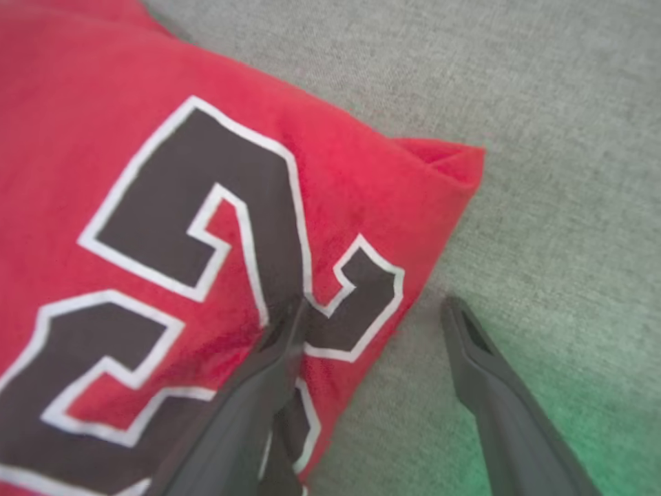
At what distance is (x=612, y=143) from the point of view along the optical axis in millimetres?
94

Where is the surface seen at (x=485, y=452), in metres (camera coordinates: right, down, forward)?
(0.035, 0.046, 0.070)

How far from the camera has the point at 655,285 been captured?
7.9 centimetres

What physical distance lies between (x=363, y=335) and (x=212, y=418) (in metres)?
0.04

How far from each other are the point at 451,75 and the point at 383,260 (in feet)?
0.24

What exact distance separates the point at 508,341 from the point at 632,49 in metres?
0.10

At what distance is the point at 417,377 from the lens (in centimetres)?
9.2

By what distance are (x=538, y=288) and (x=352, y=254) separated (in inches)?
2.08

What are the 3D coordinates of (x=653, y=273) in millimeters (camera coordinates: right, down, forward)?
(87, 6, 80)

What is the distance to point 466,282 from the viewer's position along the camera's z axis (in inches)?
3.74

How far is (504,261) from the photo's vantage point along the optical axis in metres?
0.09

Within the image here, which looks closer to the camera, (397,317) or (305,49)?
(397,317)

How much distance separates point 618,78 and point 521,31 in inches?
1.44

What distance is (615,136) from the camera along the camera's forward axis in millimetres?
94

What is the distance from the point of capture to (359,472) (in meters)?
0.09

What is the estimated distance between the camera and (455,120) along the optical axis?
0.367 feet

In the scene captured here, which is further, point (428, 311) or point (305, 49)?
point (305, 49)

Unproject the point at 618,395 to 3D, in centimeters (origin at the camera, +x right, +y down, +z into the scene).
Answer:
(7.3, 3.7, 7.5)

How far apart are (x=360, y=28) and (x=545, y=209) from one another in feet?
0.33

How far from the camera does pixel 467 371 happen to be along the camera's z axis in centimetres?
7.9

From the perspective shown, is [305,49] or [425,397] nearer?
[425,397]

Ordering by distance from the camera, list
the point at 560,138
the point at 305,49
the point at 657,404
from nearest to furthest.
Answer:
the point at 657,404 → the point at 560,138 → the point at 305,49

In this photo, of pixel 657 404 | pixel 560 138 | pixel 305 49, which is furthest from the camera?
pixel 305 49
